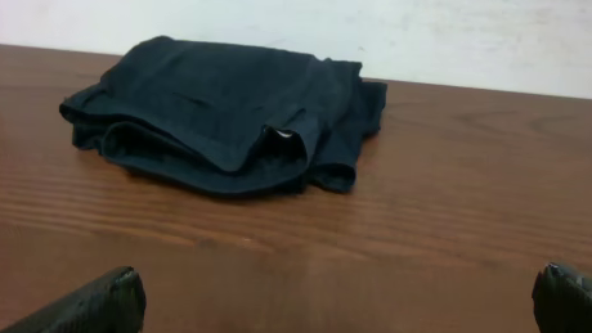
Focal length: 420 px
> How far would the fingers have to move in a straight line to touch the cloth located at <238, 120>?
32.7 centimeters
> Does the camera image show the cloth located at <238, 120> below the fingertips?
no
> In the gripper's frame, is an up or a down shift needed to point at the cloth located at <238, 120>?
down
